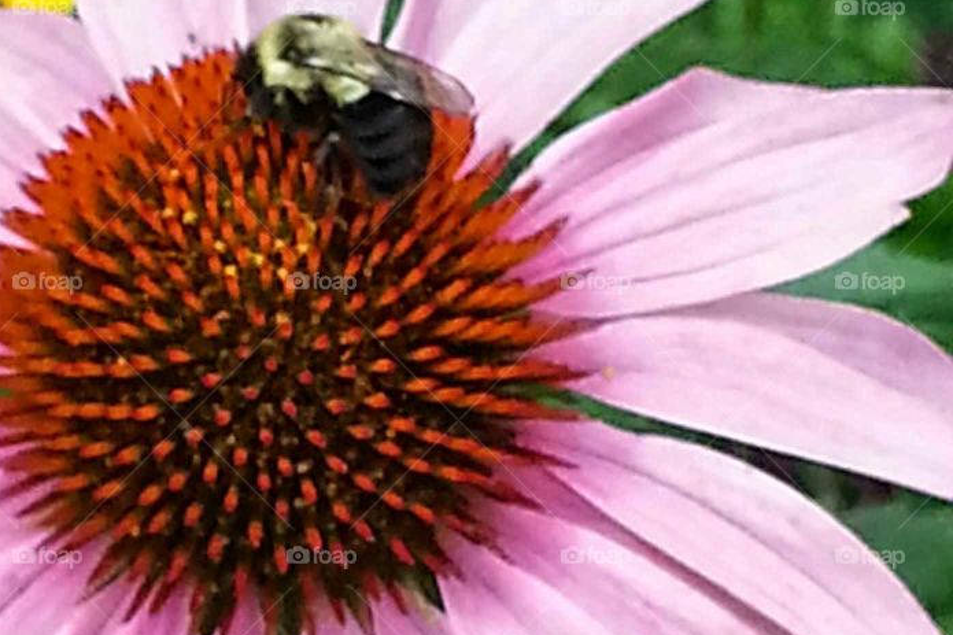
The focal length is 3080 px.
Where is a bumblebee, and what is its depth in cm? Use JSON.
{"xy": [350, 95], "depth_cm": 20.8}
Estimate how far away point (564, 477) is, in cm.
20.7
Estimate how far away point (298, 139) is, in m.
0.212
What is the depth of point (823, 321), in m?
0.211
